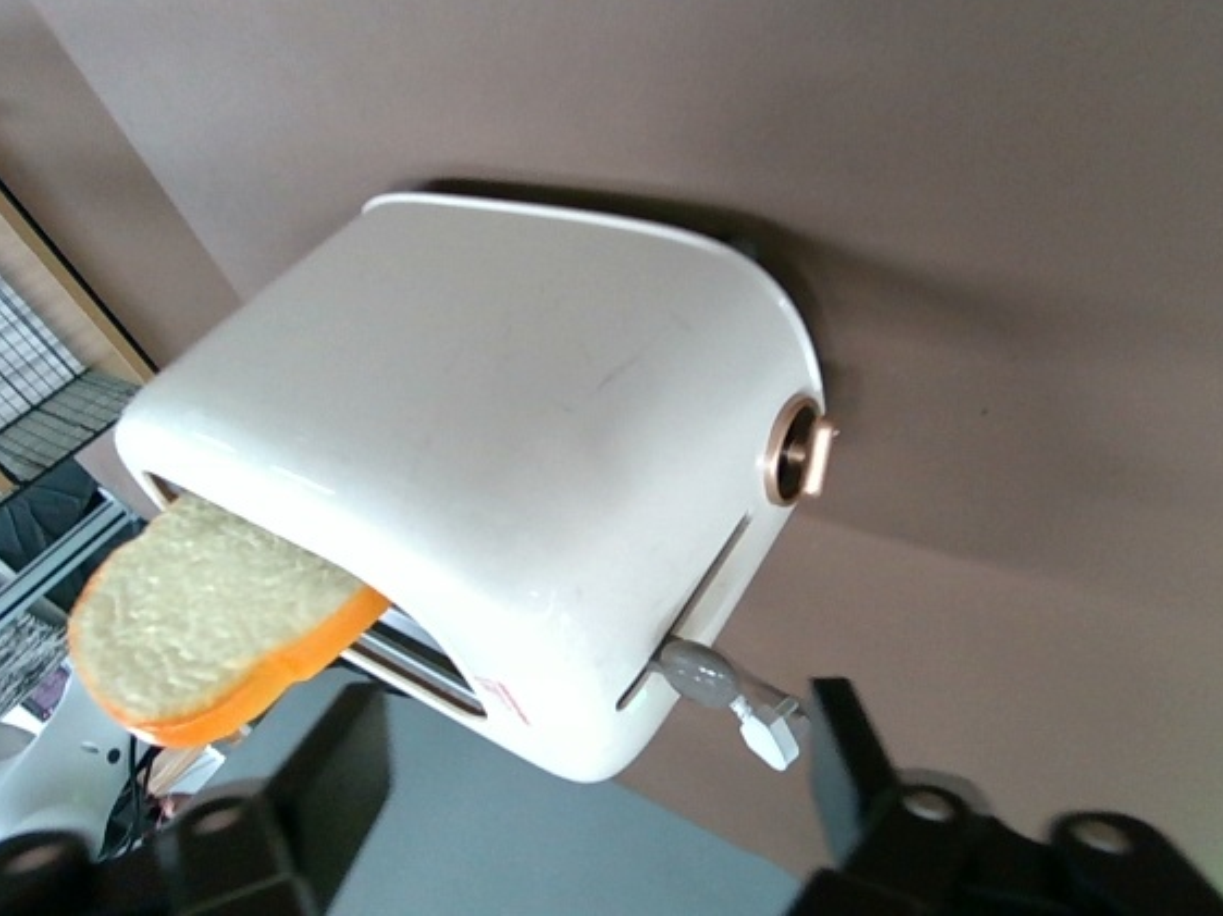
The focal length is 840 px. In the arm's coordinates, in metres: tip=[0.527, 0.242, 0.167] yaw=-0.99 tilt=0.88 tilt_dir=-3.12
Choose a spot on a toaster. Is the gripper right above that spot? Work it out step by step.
Toaster: at (540, 416)
Spot straight below the gripper: (934, 205)
Gap right in the picture ≈ -0.069 m
Gap up in the picture ≈ -0.031 m
Picture right, in the arm's axes = (cos(yaw), sin(yaw)) = (cos(-0.99), sin(-0.99)) = (0.549, -0.836)
Picture up, in the arm's axes = (-sin(yaw), cos(yaw)) = (0.836, 0.549)
Move = gap right · picture right + gap up · picture up = -0.069 · (0.549, -0.836) + (-0.031) · (0.836, 0.549) = (-0.064, 0.041) m
Target = tip + move = (0.527, 0.242) + (-0.064, 0.041) = (0.463, 0.283) m
Length of the move = √((-0.064)² + 0.041²) = 0.076 m
Lined up (within 0.02 m)? 0.076 ≥ 0.02, so no
